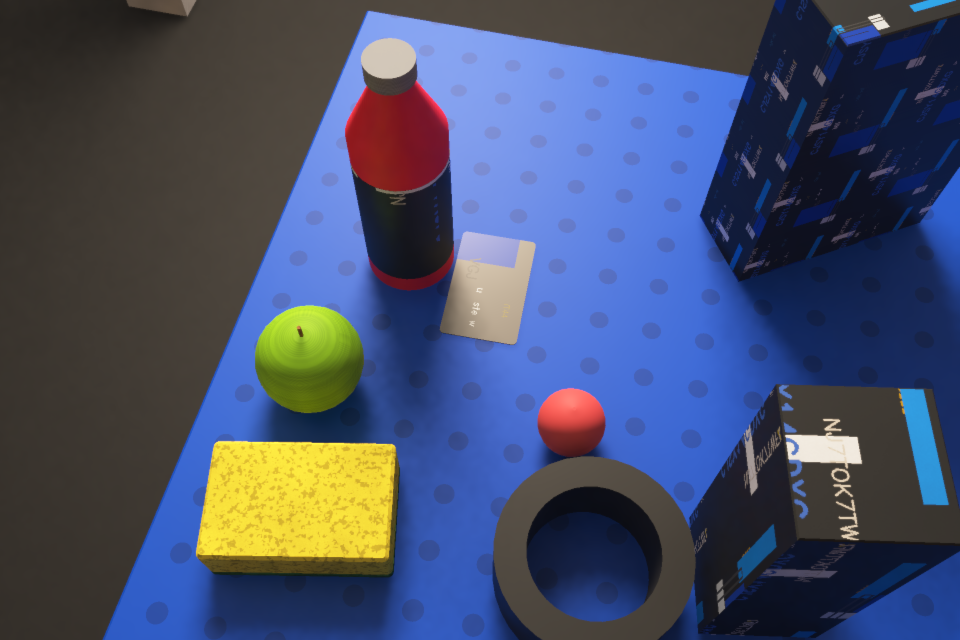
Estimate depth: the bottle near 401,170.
53.9 centimeters, roughly.
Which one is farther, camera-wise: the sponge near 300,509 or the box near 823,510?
I'd go with the sponge.
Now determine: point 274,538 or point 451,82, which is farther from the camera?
That's point 451,82.
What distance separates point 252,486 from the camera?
Around 54.6 centimeters.
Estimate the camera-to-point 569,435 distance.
Maybe 56.3 centimeters.
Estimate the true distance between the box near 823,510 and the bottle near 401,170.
29.6 centimeters
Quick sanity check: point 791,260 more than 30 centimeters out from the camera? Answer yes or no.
Yes.
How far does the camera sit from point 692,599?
The camera is 55.1 centimeters from point 692,599.
